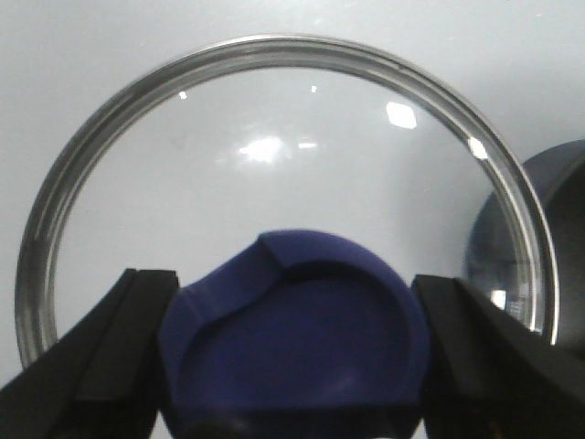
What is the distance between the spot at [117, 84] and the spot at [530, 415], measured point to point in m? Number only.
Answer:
0.299
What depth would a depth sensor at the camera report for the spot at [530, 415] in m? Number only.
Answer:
0.072
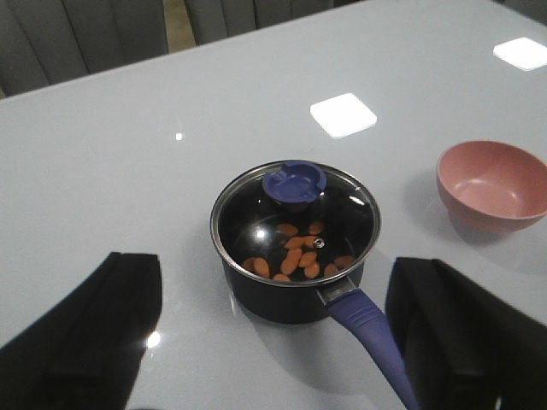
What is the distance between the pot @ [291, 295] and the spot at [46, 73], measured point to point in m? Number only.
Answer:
1.097
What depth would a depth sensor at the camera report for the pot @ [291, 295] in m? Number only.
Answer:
0.384
